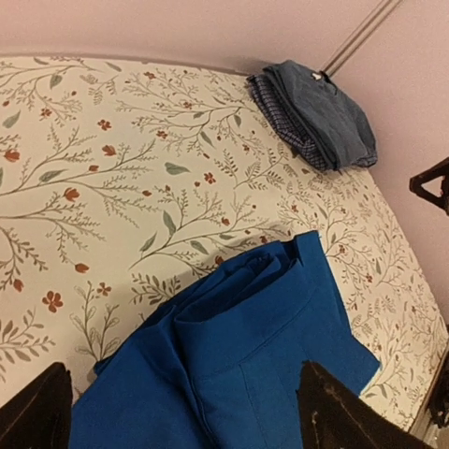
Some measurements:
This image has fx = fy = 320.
How far in front of the tool tip does the garment @ [262, 355] sit along the tool axis, ignoring sideways offset? Roughly is fine. Tell me briefly.
Answer: Estimated 0.10 meters.
For alignment with the garment @ [262, 355], is a left correction of the hand required? Return a boolean.
Answer: False
